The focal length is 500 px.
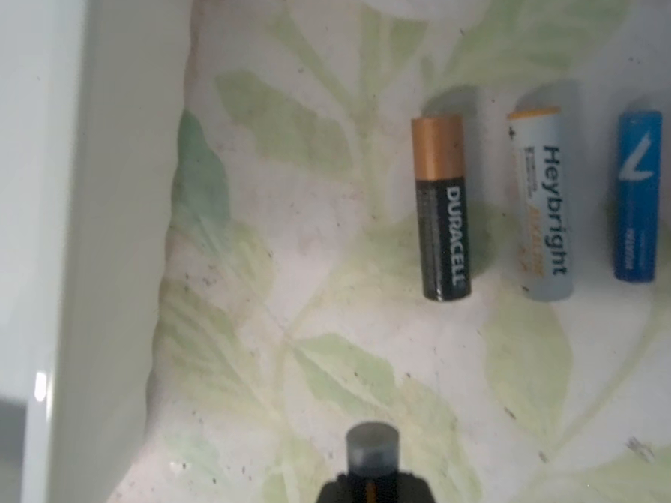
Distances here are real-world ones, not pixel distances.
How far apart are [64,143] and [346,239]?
0.272ft

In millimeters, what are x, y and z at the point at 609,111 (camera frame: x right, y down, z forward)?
(75, -36, 132)

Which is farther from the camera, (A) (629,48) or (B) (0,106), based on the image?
(B) (0,106)

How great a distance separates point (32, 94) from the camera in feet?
0.519

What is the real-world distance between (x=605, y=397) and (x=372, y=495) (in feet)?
0.324

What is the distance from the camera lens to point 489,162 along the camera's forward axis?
141mm

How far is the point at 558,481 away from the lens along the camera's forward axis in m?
0.161

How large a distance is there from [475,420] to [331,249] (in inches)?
2.65

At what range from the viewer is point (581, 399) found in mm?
153

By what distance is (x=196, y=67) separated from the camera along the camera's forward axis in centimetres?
14.9

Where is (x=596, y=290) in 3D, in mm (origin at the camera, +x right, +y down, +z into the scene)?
(76, 10, 145)

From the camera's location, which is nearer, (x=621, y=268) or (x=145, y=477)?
(x=621, y=268)

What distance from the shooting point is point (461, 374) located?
0.157m

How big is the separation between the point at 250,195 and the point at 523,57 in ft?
0.287

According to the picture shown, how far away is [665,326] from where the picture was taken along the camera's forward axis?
14.4 centimetres

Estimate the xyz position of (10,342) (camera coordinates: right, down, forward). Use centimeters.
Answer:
(-11.0, 2.8, 18.0)

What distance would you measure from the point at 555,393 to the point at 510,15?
104 millimetres

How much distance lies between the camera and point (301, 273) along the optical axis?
0.158 meters

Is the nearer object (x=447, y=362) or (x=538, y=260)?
(x=538, y=260)

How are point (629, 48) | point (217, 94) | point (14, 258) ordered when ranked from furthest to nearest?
point (14, 258) → point (217, 94) → point (629, 48)

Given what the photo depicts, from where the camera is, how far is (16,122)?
161 mm

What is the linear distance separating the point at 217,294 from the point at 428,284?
0.222ft

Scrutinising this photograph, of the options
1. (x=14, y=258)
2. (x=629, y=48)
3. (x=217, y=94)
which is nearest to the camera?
(x=629, y=48)
